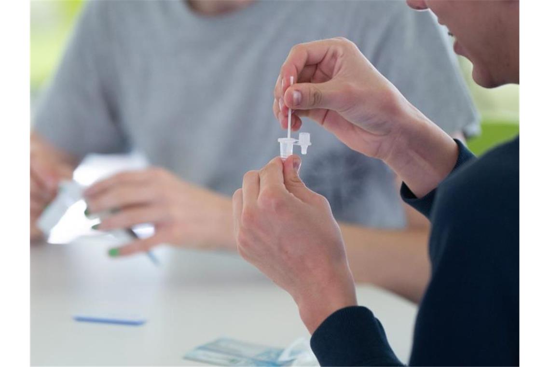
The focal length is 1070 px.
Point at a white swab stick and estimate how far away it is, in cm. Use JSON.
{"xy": [290, 113], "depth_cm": 90.0}
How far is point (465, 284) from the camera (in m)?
0.70
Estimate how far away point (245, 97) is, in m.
1.33
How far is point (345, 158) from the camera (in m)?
0.99
